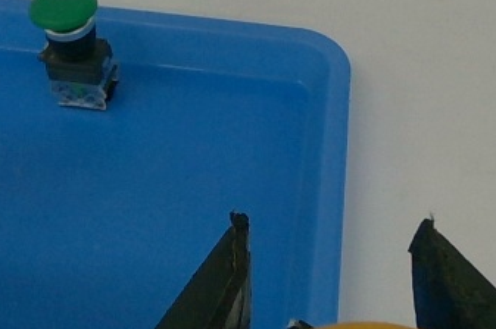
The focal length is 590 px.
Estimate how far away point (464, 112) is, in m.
0.400
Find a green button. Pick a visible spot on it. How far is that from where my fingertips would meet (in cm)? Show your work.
Where the fingertips would meet: at (330, 247), depth ~ 10.1 cm
Green button: at (62, 9), depth ~ 33.4 cm
Forward = object depth - fingertip depth = 33.4 - 10.1 = 23.3 cm
Right of the fingertips ~ -13.0 cm
Down from the fingertips ~ -8.2 cm
Straight-line distance = sqrt(forward**2 + right**2 + down**2) = sqrt(23.3**2 + (-13.0)**2 + (-8.2)**2) = 27.9 cm
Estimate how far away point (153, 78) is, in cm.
40.3
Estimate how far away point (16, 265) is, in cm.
31.1
